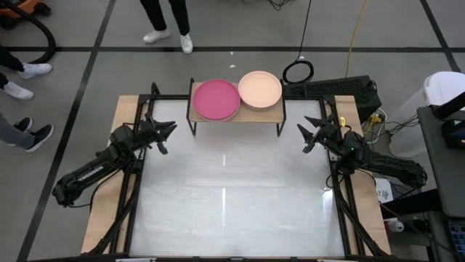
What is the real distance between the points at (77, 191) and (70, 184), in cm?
7.2
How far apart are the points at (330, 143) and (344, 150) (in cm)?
5.3
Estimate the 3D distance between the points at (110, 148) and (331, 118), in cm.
84.1
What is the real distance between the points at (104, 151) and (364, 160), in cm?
95.9
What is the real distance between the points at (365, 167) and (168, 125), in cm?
79.6
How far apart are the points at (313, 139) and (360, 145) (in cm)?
16.1
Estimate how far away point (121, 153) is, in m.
0.83
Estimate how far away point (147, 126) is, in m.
0.84
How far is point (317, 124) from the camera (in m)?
0.90
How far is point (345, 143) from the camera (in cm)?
79.2
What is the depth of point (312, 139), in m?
0.88
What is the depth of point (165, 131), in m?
0.90
